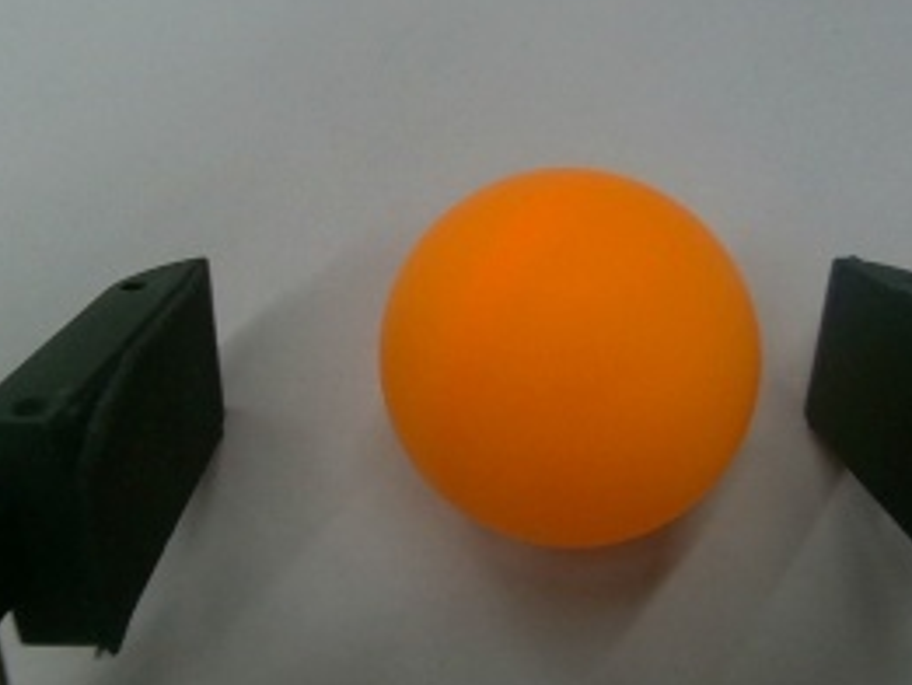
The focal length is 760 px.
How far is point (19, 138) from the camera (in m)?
0.124
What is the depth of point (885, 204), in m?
0.115
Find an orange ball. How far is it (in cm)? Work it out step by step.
Location: (571, 354)
Edge pixels: (382, 358), (760, 358)
Size in pixels = 760 - 382 = 378 px
True size ≈ 3.7 cm
Depth = focal length × true size / size in pixels = 760 × 3.7 / 378 = 7.4 cm
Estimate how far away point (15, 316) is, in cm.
10.9
